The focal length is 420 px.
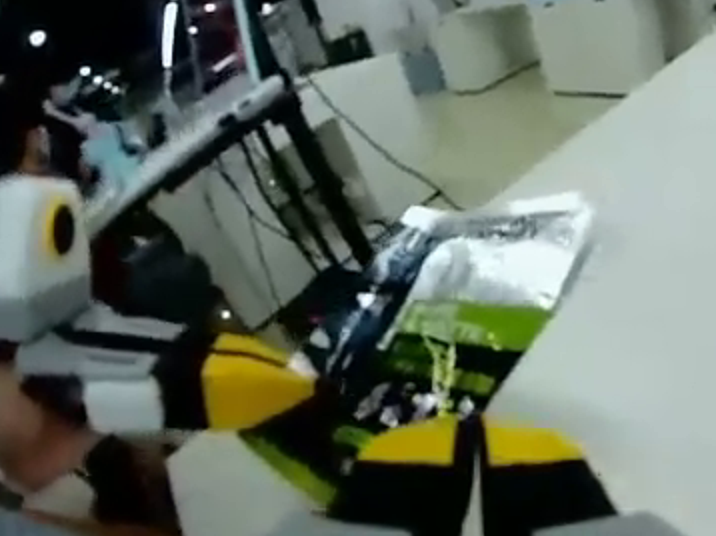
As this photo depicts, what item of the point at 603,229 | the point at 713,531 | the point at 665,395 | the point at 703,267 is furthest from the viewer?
the point at 603,229

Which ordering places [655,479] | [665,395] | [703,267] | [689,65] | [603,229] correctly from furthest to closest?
[689,65], [603,229], [703,267], [665,395], [655,479]

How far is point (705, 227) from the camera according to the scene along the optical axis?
0.615ft

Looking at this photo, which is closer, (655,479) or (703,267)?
(655,479)

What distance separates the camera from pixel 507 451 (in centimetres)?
9.3

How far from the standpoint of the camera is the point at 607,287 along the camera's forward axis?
208 millimetres

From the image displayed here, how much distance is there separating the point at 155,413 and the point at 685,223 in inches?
11.80

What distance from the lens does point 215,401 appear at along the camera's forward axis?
0.155m

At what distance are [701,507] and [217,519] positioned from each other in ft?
0.947

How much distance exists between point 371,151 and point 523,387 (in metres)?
1.826

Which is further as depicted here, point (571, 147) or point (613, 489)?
point (571, 147)

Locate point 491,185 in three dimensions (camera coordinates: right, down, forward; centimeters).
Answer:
(56.4, -35.7, 170.8)

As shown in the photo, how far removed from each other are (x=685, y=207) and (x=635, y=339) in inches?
4.27

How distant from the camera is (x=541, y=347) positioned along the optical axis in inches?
8.28

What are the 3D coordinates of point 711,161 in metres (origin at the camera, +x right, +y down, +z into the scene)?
(0.249, -0.076, 0.215)

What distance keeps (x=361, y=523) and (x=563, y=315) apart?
0.187m

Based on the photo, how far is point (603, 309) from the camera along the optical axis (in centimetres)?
20.0

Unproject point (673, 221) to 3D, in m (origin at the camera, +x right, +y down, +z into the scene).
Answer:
(0.194, -0.027, 0.207)

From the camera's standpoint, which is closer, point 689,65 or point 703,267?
point 703,267

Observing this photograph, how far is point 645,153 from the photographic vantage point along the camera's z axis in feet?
0.872

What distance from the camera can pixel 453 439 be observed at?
0.104 metres

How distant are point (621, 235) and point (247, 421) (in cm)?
23.8

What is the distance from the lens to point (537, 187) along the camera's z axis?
31.7cm
